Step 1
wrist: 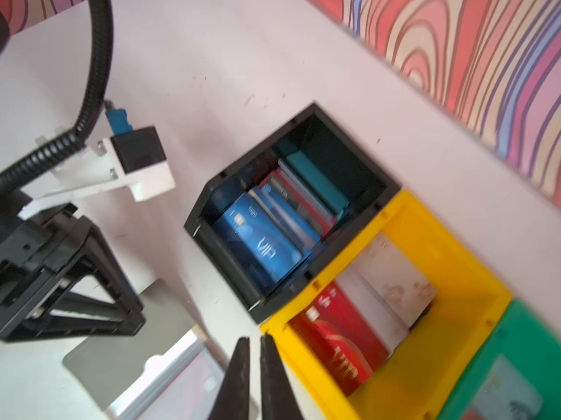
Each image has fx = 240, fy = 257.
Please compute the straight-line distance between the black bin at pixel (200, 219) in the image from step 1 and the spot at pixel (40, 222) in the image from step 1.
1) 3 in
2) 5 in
2
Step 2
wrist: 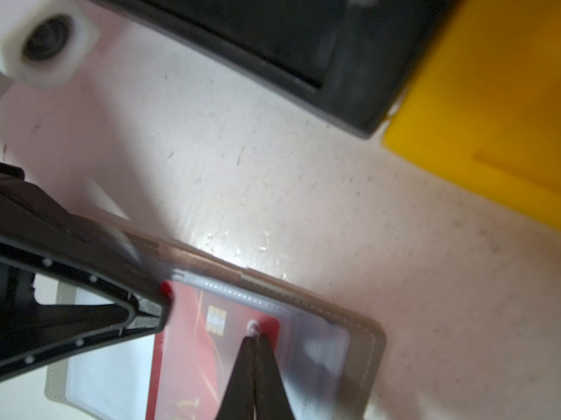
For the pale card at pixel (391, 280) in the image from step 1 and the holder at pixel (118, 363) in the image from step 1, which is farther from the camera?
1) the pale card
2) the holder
1
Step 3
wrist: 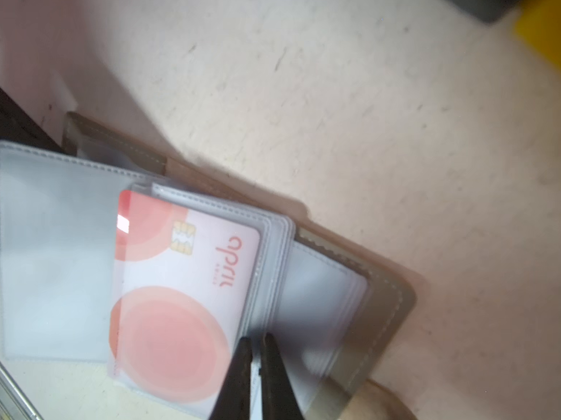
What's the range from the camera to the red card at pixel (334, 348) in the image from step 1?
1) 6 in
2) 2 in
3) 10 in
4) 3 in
3
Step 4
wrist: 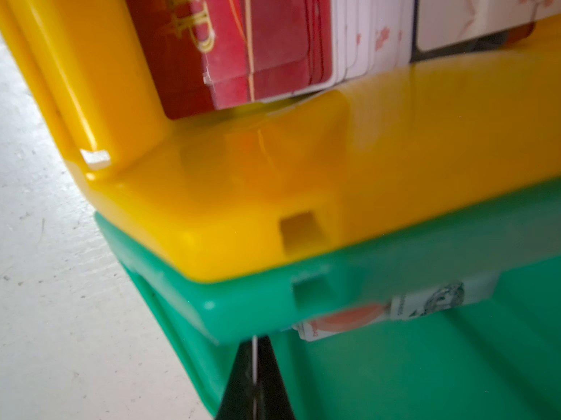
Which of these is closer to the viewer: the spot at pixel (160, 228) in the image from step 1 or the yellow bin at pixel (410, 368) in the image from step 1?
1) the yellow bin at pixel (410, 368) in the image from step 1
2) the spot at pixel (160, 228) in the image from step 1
1
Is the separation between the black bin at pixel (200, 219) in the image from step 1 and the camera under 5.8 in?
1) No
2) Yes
1
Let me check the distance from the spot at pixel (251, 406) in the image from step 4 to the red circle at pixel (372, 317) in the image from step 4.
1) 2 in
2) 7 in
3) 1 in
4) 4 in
4
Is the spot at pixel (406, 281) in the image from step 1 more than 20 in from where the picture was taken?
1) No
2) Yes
1
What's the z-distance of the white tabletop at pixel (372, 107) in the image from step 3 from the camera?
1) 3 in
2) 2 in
1
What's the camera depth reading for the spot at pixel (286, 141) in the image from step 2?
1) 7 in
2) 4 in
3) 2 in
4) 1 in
2
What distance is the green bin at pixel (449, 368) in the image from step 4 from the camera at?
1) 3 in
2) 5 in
2
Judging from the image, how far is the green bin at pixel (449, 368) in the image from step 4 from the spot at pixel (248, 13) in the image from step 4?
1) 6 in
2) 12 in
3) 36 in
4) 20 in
1
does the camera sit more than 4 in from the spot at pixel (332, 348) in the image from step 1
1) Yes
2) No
1
